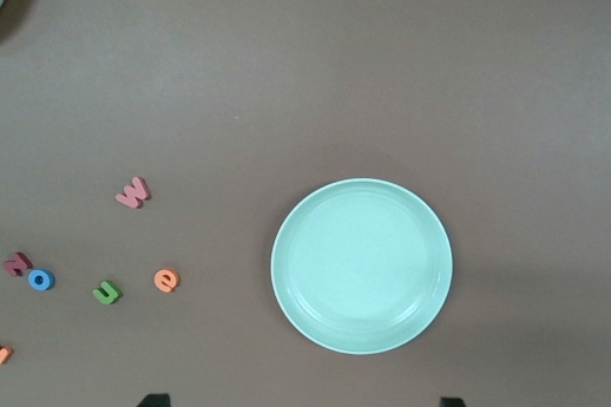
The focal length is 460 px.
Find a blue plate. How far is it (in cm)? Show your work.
Pixel: (361, 260)
Opposite edges: (271, 266), (452, 266)
Apparent size = 452 − 271 = 181 px
True size ≈ 19.8 cm
Distance = focal length × true size ÷ apparent size = 460 × 19.8 ÷ 181 = 50.3 cm
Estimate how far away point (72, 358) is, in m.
0.56
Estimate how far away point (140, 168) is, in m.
0.51
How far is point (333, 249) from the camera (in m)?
0.52
